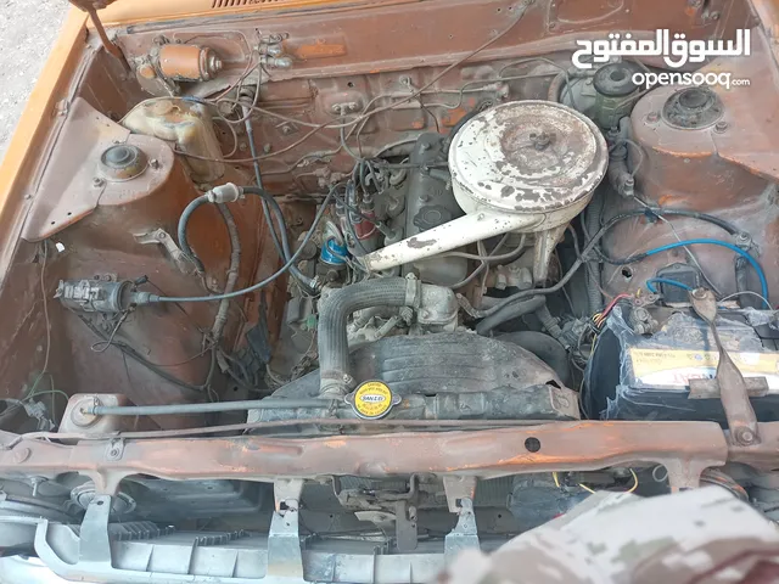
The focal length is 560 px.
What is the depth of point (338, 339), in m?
0.820
